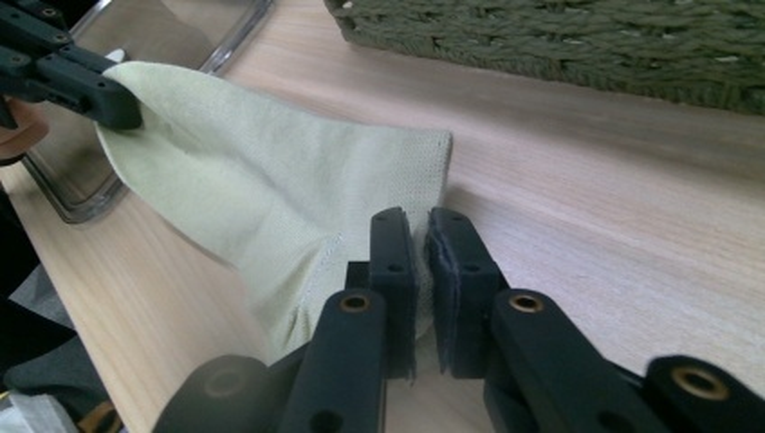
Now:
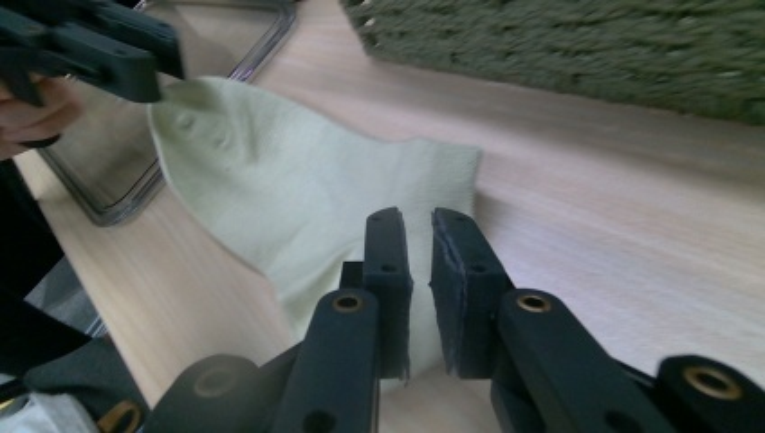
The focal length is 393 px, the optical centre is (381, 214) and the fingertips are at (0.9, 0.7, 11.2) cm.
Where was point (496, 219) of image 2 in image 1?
[476, 216]
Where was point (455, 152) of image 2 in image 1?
[424, 137]
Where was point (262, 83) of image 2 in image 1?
[238, 70]
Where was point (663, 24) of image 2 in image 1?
[657, 4]
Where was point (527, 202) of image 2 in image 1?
[511, 199]
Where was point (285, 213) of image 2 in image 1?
[255, 209]
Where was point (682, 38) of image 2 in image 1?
[678, 20]
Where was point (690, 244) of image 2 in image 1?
[682, 245]
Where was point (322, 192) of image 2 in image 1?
[290, 185]
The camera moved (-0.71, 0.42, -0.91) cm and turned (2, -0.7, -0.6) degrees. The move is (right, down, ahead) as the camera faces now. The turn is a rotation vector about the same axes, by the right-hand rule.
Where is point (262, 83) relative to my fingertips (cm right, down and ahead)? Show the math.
In image 1: (238, 70)
Lens distortion: small
Without the rotation = (238, 70) rotated by (-2, 0.7, 0.6) degrees = (247, 85)
Parallax in x = 247 - 262 = -15 px
Pixels from centre = 247 - 381 = -134 px
Depth = (focal length * move right - pixels from centre * move ahead) / parallax = (393 * (-0.71) - (-134) * (-0.91)) / (-15) = (-279.03 - 121.94) / (-15) = -400.97 / (-15) = 26.7 cm
Right of the camera = (x - centre x) * depth / focal length = (262 - 381) * 26.7 / 393 = -8.1 cm
Down from the camera = (y - centre y) * depth / focal length = (83 - 214) * 26.7 / 393 = -8.9 cm
From the fingertips = (right, down, depth) - fingertips = (-8.1, -8.9, 26.7) - (0.9, 0.7, 11.2) = (-9.0, -9.6, 15.5) cm
Is that point where the fingertips would close? no
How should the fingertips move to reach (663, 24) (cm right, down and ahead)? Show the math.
In image 1: (657, 4)
Lens distortion: small
Without the rotation = (657, 4) rotated by (-2, 0.7, 0.6) degrees = (661, 22)
Parallax in x = 661 - 663 = -2 px, too small to triangulate
Estimated depth: about 11.4 cm
Right of the camera = (x - centre x) * depth / focal length = (663 - 381) * 11.4 / 393 = 8.2 cm
Down from the camera = (y - centre y) * depth / focal length = (24 - 214) * 11.4 / 393 = -5.5 cm
From the fingertips = (right, down, depth) - fingertips = (8.2, -5.5, 11.4) - (0.9, 0.7, 11.2) = (7.3, -6.2, 0.2) cm
Is that point where the fingertips would close? no
